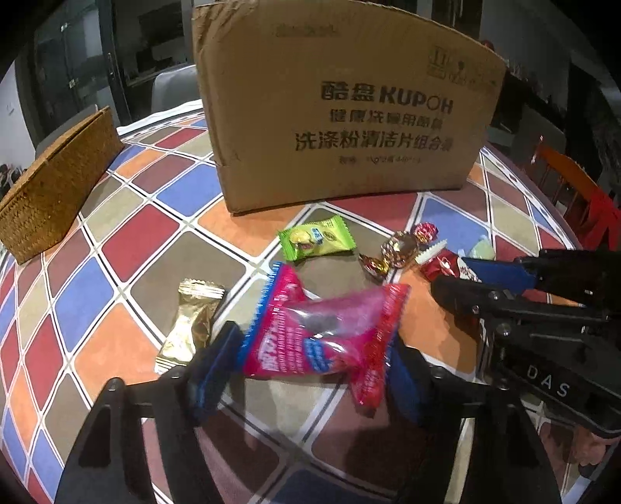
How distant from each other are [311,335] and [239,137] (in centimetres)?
11.4

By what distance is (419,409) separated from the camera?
0.062 metres

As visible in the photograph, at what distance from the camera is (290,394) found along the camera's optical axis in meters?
0.102

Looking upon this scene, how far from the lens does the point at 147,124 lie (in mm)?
373

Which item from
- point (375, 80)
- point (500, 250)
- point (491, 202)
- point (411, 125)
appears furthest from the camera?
point (491, 202)

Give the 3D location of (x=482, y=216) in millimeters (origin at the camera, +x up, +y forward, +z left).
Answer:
(45, 183, -169)

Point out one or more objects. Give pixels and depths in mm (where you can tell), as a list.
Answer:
- woven basket (54, 186)
- gold packet (192, 322): 112 mm
- orange chair (571, 182)
- green packet (316, 242): 142 mm
- pink snack packet (322, 337): 95 mm

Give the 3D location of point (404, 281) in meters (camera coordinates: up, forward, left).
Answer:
(-0.011, 0.140, -0.060)

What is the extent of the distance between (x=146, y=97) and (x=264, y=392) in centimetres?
360.6

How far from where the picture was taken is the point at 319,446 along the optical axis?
0.087m

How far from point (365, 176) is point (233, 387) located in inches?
6.49

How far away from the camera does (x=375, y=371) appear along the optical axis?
0.295 feet

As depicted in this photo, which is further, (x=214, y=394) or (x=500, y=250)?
(x=500, y=250)

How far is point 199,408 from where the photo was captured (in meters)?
0.062

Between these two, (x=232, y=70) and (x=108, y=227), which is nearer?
(x=232, y=70)

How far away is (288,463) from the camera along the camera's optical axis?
0.081 m

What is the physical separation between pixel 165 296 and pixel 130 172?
0.743 feet

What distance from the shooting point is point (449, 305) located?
0.388ft
